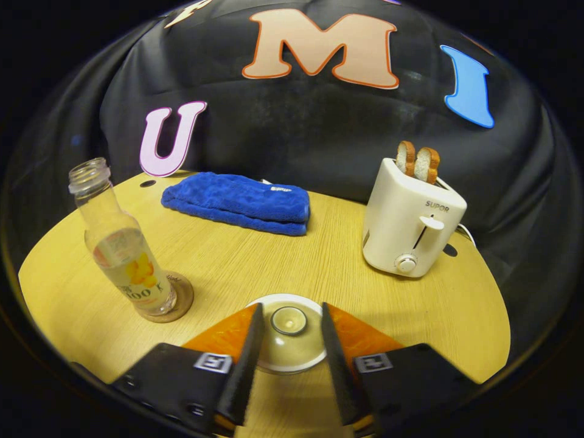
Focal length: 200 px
What's the straight distance from the wooden table near (282, 255) over to the blue towel near (238, 202)?
A) 18.8 centimeters B) 8.9 centimeters C) 27.3 centimeters D) 12.9 centimeters
=> D
Which is further off, the round coaster near (185, 295) or the blue towel near (238, 202)?
A) the blue towel B) the round coaster
=> A
What's the distance between the toaster near (410, 219) and the round coaster near (185, 295)?
A) 57.5 centimeters B) 29.1 centimeters
=> B
What's the range from the camera to the teacup lid near (288, 331)?
A) 18.6 centimeters B) 11.5 centimeters
=> B
For this image, determine the depth of the toaster near (410, 219).
A) 13.5 centimeters B) 20.6 centimeters
=> B
